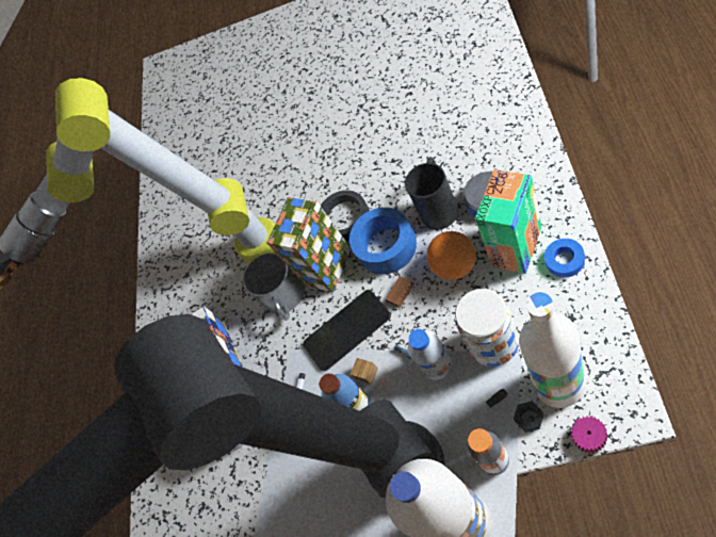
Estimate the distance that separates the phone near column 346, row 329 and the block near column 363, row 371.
9.7 centimetres

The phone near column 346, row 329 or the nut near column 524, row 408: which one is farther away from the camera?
the phone

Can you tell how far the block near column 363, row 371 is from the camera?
110.2 centimetres

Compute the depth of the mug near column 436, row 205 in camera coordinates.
114.3 centimetres

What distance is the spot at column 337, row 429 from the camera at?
75.5 centimetres

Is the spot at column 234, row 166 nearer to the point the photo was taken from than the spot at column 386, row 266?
no

